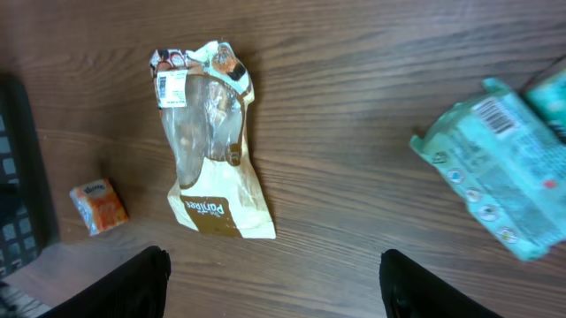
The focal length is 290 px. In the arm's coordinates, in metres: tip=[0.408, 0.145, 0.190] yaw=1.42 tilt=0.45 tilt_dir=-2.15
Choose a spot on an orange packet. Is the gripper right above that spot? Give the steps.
Orange packet: pixel (93, 195)
Spot straight below the gripper: (367, 148)
Error right in the picture ≈ -0.377 m
Error up in the picture ≈ -0.098 m
Picture right, in the arm's axes = (cos(yaw), sin(yaw)) = (cos(1.42), sin(1.42)) = (0.150, 0.989)
Picture up, in the arm's axes = (-sin(yaw), cos(yaw)) = (-0.989, 0.150)
Move = error right · picture right + error up · picture up = -0.377 · (0.150, 0.989) + (-0.098) · (-0.989, 0.150) = (0.040, -0.388) m
Target = tip + move = (0.408, 0.145) + (0.040, -0.388) = (0.448, -0.243) m
Distance to move = √(0.040² + (-0.388)²) = 0.390 m
Lined up (within 0.02 m)? 0.390 ≥ 0.02, so no
